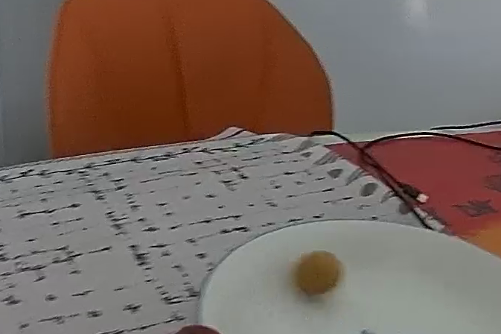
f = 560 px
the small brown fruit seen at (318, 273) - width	0.032 m.
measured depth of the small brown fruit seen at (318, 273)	0.322 m.
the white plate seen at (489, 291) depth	0.306 m.
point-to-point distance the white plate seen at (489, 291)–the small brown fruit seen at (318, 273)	0.109 m.
